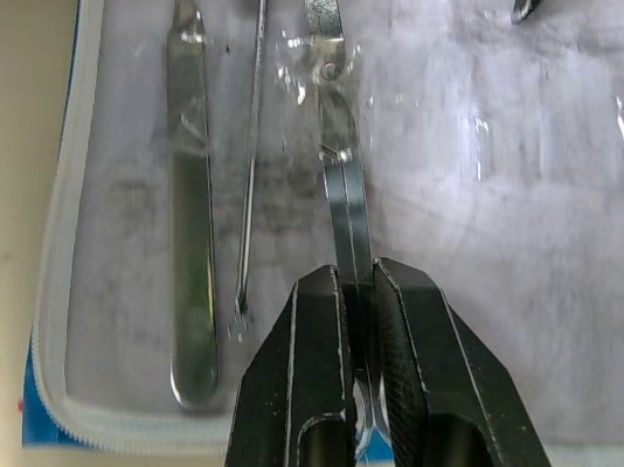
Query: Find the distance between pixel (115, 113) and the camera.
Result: 11.1 cm
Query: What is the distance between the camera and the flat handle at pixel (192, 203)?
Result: 11.0 cm
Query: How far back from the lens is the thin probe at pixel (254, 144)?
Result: 11.2 cm
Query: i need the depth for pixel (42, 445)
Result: 10.8 cm
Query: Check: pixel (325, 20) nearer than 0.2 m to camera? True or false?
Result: true
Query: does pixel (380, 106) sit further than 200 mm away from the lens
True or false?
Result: false
